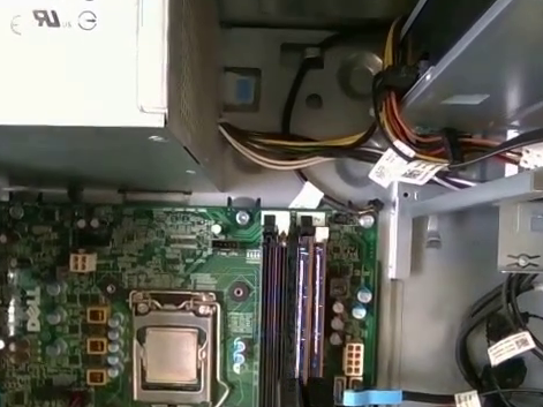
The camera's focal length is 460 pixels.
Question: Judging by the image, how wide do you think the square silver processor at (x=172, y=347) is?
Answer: 30mm

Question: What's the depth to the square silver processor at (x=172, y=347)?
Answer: 265mm

